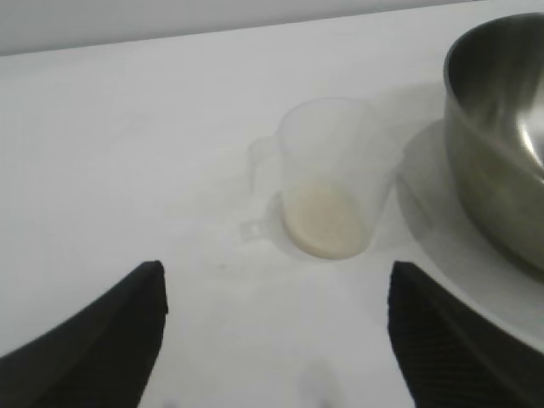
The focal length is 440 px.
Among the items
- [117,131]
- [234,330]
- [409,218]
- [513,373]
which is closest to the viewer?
[513,373]

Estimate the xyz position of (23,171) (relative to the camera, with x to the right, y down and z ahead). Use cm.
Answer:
(-18.9, -1.6, 33.0)

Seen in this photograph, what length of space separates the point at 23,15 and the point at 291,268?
381 mm

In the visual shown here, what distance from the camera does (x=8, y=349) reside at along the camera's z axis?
23.3cm

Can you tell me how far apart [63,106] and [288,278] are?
0.263 meters

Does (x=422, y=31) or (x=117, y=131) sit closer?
(x=117, y=131)

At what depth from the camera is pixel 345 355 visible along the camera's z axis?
234 millimetres

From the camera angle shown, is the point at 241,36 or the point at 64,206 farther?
the point at 241,36

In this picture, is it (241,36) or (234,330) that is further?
(241,36)

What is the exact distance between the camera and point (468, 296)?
0.260 m

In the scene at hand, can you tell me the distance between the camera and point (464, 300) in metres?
0.258

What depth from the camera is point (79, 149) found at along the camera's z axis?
0.349 meters

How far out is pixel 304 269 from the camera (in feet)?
0.891

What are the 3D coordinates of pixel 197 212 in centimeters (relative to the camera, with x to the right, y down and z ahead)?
(-5.5, 1.4, 30.3)

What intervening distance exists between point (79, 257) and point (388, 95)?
29.1 centimetres

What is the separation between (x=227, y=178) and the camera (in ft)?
1.074

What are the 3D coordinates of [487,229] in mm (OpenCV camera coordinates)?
(127, 22, 267)

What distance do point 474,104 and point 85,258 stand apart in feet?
0.964

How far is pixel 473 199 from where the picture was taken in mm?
258

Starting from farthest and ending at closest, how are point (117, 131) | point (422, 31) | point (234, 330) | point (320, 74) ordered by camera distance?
point (422, 31) > point (320, 74) > point (117, 131) > point (234, 330)

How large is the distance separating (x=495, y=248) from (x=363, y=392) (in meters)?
0.131

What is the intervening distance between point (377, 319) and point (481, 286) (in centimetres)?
7.0

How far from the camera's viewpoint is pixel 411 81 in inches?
16.62
